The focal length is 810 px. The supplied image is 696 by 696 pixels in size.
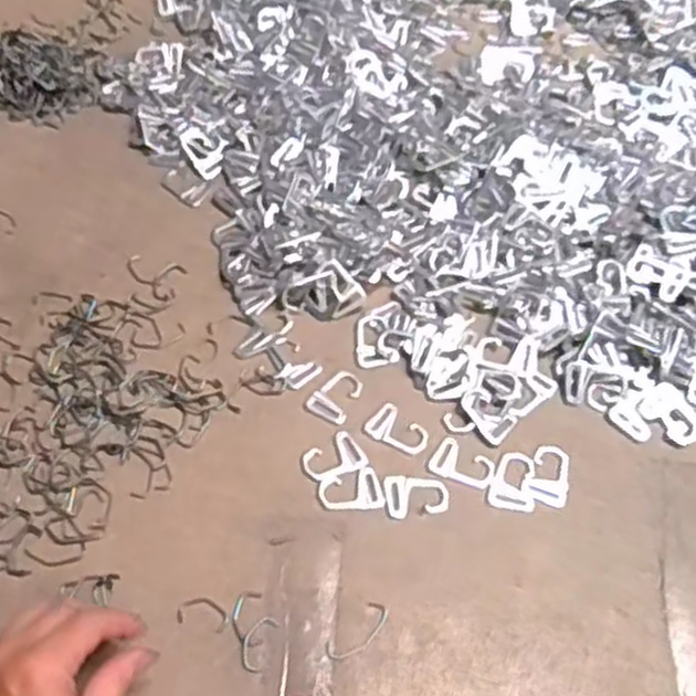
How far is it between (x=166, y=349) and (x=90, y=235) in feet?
0.421

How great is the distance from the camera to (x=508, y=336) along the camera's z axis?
2.006 ft

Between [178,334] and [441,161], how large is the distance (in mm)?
263

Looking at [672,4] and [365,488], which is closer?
[365,488]

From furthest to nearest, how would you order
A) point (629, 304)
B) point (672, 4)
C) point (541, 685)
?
point (672, 4), point (629, 304), point (541, 685)

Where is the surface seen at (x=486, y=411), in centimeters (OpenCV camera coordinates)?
(9.6, 4.6, 57.7)

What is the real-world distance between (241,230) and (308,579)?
11.38 inches

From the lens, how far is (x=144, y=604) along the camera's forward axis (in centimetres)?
48.7

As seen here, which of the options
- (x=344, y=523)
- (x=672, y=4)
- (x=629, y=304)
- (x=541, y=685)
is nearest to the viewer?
(x=541, y=685)

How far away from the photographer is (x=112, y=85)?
73.7 centimetres

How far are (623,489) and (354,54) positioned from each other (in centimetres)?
44.4

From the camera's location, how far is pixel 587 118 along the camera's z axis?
2.445 ft

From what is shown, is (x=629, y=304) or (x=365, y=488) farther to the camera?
(x=629, y=304)

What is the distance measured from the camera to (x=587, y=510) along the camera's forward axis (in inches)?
21.42

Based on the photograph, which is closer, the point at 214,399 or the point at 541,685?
the point at 541,685

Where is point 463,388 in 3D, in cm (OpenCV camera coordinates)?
(8.1, 3.0, 58.6)

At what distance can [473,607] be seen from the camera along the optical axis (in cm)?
50.1

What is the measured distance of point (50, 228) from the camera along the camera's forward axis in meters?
0.650

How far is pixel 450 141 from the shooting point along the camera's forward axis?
2.312ft

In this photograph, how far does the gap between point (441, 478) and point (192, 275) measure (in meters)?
0.247

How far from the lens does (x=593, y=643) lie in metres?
0.495

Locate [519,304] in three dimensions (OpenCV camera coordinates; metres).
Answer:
(0.126, -0.031, 0.623)

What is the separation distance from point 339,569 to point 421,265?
0.249m
